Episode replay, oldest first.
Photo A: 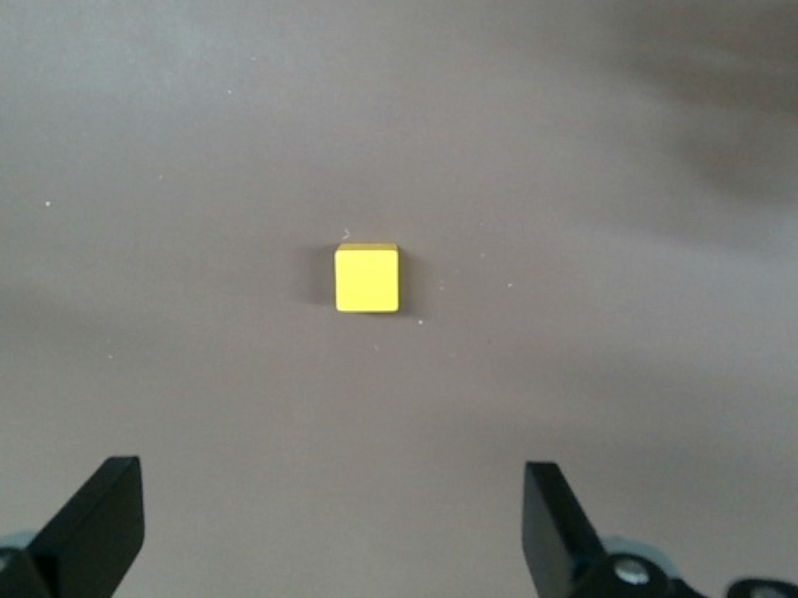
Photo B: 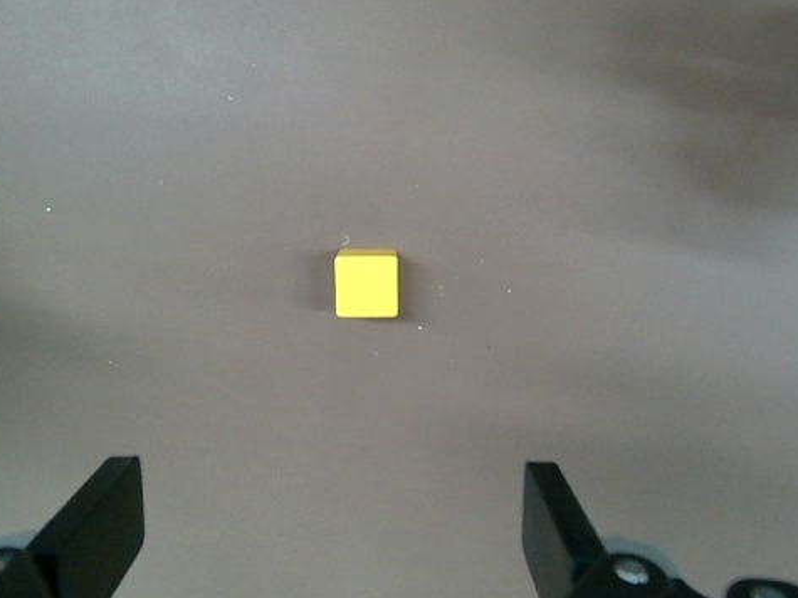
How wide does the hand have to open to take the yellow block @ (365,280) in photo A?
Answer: I'd put it at 54 millimeters.
